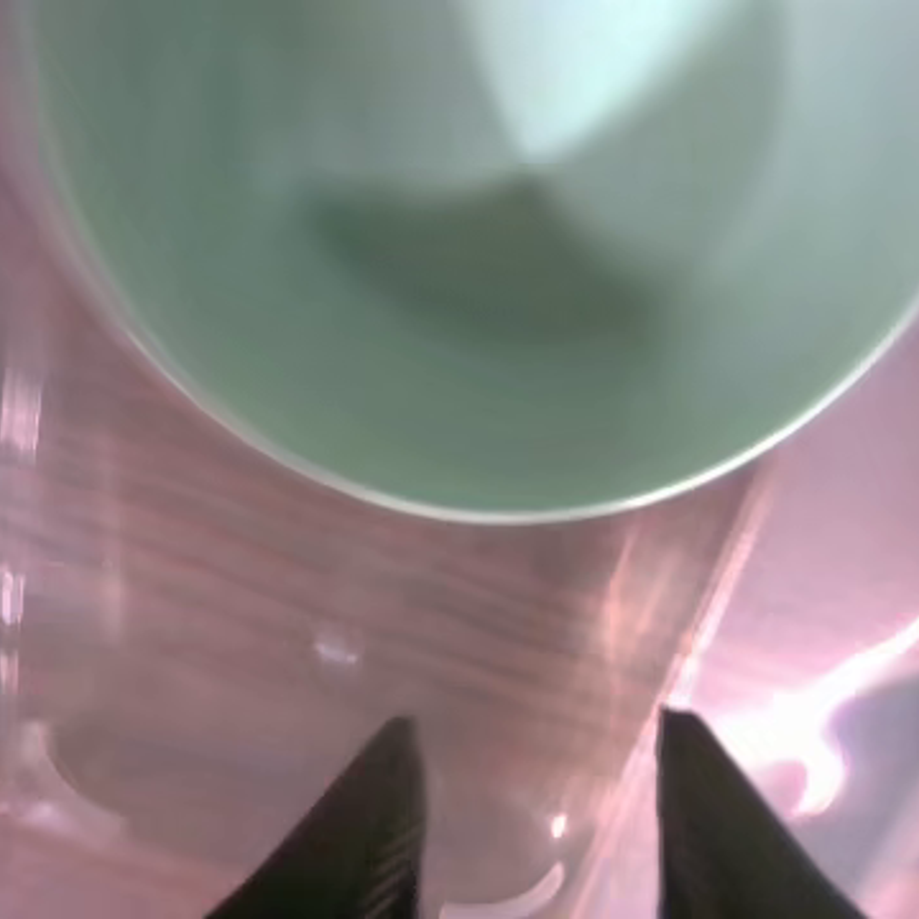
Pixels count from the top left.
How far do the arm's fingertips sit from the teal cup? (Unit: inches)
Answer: 4.2
